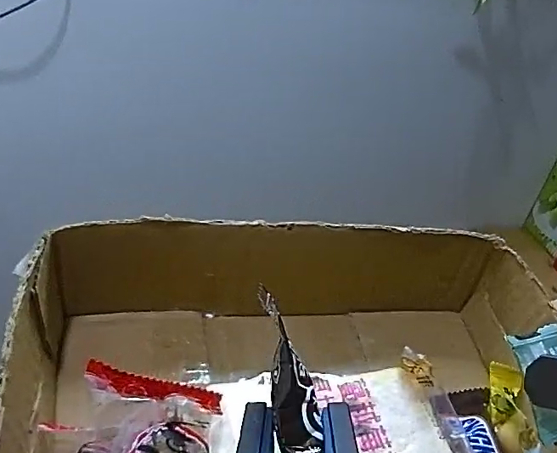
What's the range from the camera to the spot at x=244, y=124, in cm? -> 64.2cm
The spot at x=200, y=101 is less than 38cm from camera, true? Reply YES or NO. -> NO
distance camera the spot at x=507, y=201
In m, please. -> 0.890m
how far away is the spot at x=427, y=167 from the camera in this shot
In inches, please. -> 30.6in
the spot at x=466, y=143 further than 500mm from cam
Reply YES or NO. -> YES
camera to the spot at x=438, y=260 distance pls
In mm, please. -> 297mm
